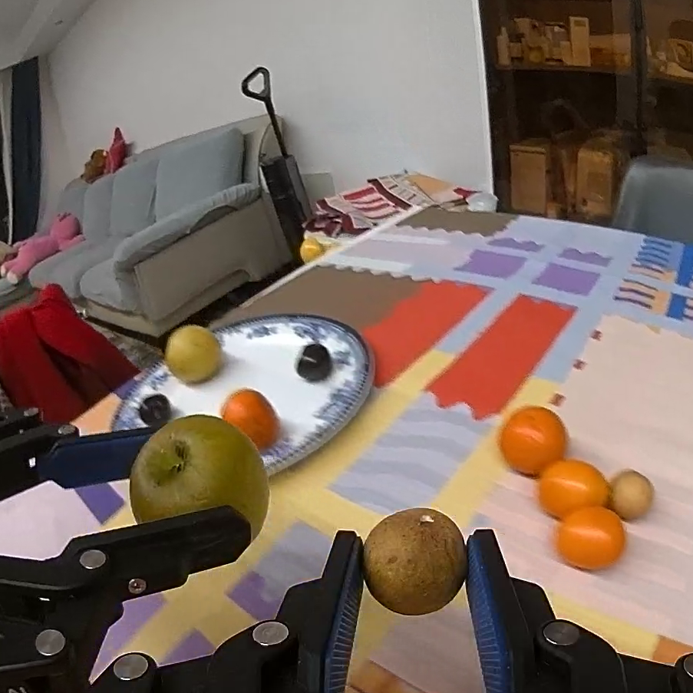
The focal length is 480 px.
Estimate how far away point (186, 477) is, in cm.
13.4
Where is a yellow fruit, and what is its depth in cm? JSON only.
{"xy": [191, 354], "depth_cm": 35.6}
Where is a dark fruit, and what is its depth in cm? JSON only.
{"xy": [315, 364], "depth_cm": 34.9}
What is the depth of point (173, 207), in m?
2.14
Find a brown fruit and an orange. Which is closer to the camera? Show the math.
Brown fruit: pixel (417, 548), depth ≈ 10.9 cm
Orange: pixel (532, 440), depth ≈ 25.4 cm
Compare the depths: 10.9 < 25.4
Answer: brown fruit
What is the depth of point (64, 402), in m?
0.50
